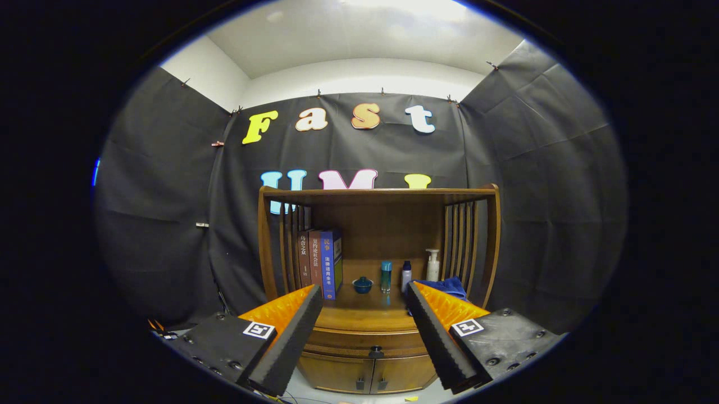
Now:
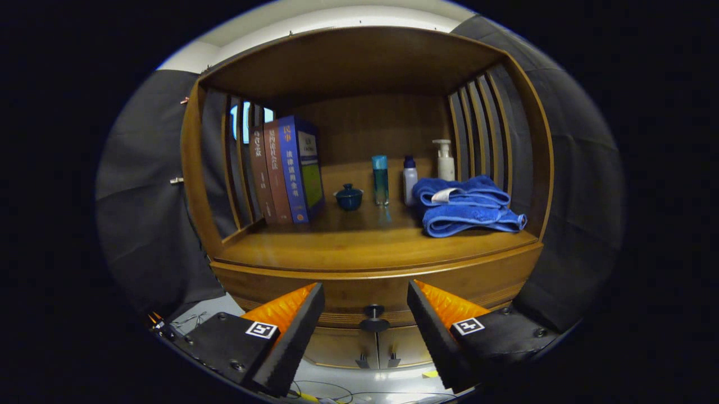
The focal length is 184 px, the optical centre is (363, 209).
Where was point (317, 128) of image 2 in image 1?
[342, 228]
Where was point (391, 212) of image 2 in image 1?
[391, 297]
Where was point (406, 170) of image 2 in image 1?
[404, 271]
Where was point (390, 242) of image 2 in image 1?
[388, 321]
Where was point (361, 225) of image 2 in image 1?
[369, 304]
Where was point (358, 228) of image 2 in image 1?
[368, 307]
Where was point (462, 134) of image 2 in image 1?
[449, 240]
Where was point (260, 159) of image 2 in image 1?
[304, 256]
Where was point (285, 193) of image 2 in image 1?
[321, 282]
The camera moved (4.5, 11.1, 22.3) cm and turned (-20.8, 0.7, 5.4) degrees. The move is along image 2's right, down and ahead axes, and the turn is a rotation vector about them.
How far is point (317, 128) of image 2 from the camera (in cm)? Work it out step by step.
In image 1: (342, 228)
Lens distortion: too large to triangulate
Estimated depth ≈ 48.9 cm
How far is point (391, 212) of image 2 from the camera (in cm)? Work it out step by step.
In image 1: (391, 297)
Lens distortion: too large to triangulate
Estimated depth ≈ 39.9 cm
